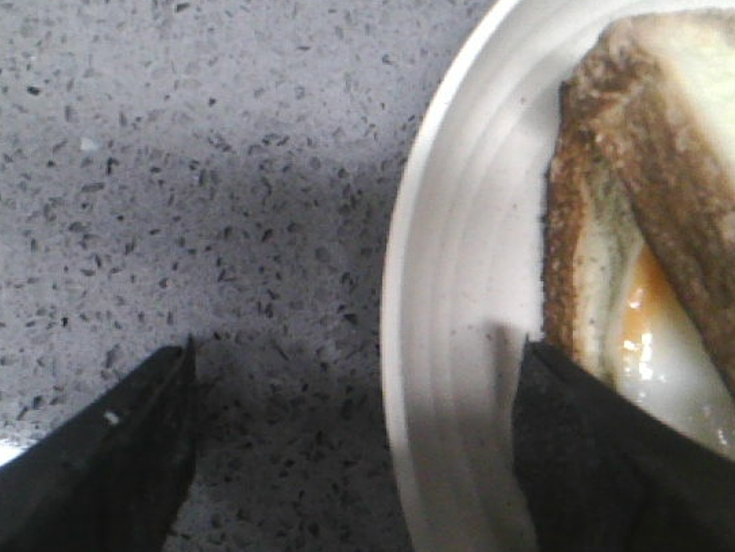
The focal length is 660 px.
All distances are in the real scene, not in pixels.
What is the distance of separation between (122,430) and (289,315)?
0.049 m

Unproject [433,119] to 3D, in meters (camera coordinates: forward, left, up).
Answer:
(0.113, -0.011, 0.027)

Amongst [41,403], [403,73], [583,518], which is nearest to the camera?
[583,518]

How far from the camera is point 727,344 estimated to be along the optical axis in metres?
0.104

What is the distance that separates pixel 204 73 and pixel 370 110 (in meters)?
0.035

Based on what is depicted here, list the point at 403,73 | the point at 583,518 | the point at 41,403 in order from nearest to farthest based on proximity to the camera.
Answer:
the point at 583,518, the point at 41,403, the point at 403,73

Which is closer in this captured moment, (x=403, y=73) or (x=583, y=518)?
(x=583, y=518)

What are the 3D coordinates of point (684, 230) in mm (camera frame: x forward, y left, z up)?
(106, -50, 7)

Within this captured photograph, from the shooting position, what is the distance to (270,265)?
0.432 ft

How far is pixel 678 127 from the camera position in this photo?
10.4 cm

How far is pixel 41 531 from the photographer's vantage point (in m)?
0.069

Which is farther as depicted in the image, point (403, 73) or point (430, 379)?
point (403, 73)

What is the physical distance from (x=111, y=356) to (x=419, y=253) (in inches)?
2.36

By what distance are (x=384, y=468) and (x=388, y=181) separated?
0.189ft

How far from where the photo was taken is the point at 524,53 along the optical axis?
0.134 m

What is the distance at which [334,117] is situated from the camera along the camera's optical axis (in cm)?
13.9

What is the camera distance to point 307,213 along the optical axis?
0.442 feet

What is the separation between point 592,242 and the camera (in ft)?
0.415

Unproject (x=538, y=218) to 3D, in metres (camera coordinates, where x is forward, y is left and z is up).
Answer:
(0.142, -0.036, 0.012)

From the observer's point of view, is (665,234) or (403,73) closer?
(665,234)

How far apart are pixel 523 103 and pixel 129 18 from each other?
8.4 centimetres

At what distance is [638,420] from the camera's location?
0.292 ft

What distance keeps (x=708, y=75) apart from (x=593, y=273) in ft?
0.128
